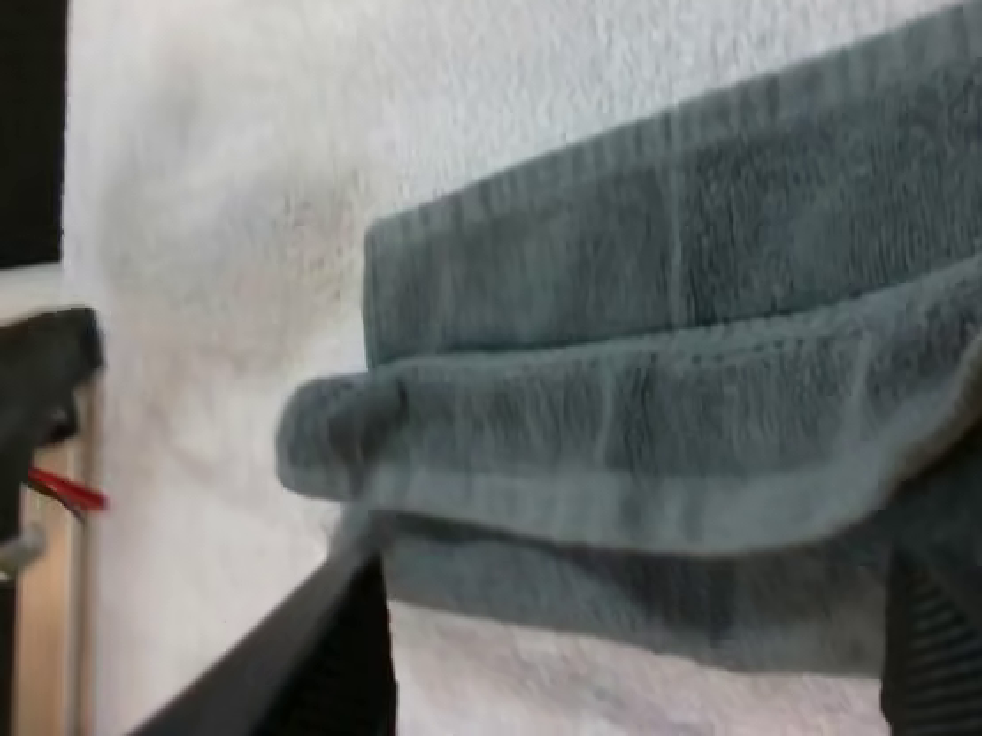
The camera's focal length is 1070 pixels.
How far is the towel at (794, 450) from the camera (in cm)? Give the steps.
True span ≈ 14.7 cm
Edge pixels: (670, 114), (876, 671)
Apparent span = √((876 − 670)² + (671 − 114)²) = 594 px
Depth = focal length × true span / apparent span = 1070 × 14.7 / 594 = 26.5 cm
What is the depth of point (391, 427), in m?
0.348
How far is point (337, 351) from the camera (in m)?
0.405
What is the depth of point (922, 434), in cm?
22.2
